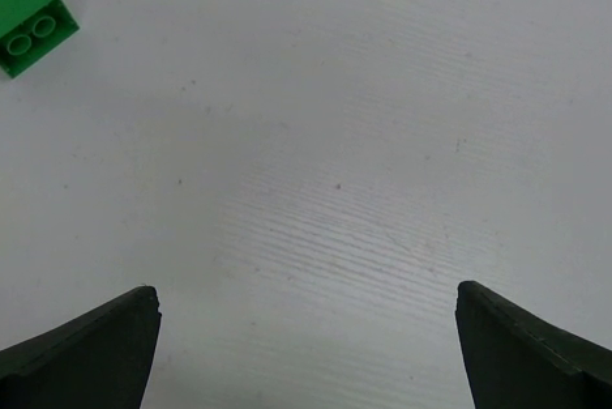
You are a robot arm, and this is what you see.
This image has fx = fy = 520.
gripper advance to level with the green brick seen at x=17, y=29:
0.168 metres.
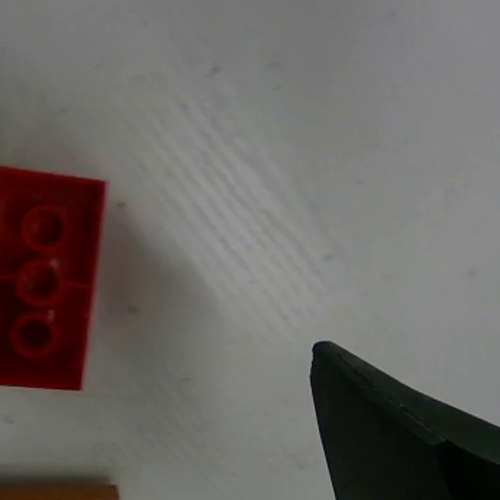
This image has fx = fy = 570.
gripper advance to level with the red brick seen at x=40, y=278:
0.028 metres.
